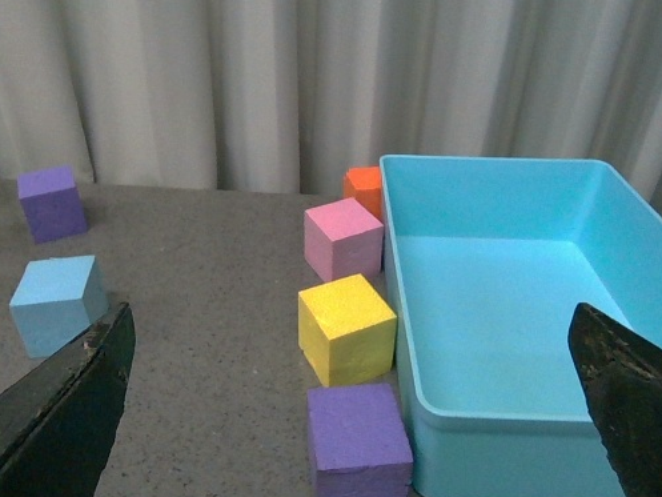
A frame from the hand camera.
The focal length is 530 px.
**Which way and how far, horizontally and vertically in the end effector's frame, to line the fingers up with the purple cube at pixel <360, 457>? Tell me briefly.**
It's 29 mm to the right and 222 mm down.

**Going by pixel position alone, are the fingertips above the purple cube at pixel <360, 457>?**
Yes.

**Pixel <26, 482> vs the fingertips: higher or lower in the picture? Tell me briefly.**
Pixel <26, 482> is lower in the picture.

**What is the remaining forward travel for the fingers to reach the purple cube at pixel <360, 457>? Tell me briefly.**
Roughly 120 mm ahead of the tips.

